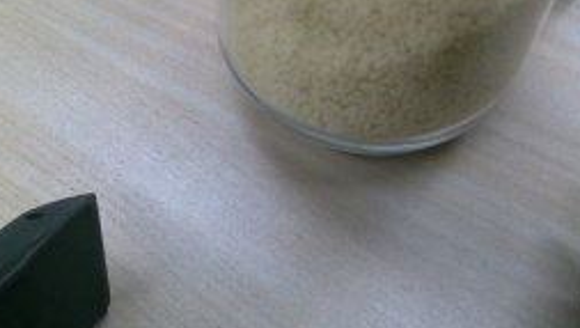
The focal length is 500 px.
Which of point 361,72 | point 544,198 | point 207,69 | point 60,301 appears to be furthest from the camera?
point 207,69

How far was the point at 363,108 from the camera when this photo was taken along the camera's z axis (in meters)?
0.103

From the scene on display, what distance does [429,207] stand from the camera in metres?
0.117

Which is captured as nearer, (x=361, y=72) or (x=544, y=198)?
(x=361, y=72)

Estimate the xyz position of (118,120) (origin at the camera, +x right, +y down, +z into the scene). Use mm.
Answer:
(-45, -11, 131)

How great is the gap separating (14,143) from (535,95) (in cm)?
13.7

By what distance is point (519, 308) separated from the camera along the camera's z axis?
105 millimetres

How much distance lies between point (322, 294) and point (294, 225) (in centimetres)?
1.7

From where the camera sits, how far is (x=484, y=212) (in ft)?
0.381

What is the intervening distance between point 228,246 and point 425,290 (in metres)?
0.045

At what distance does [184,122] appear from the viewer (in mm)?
131

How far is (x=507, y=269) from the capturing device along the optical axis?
0.109m

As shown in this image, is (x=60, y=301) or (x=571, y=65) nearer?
(x=60, y=301)

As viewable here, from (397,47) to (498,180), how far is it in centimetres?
4.8

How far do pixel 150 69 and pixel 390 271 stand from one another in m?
0.084

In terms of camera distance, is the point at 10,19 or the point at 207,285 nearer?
the point at 207,285

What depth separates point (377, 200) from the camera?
118 mm

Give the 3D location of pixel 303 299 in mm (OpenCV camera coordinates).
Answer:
(3, 29, 107)

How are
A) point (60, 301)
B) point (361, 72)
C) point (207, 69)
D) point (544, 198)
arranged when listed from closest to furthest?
point (60, 301)
point (361, 72)
point (544, 198)
point (207, 69)

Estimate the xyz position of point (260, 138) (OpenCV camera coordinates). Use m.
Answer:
(-0.007, -0.006, 0.128)

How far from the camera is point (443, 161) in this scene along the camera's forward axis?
123mm

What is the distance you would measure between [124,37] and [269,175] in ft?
0.204

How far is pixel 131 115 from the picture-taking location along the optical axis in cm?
13.2
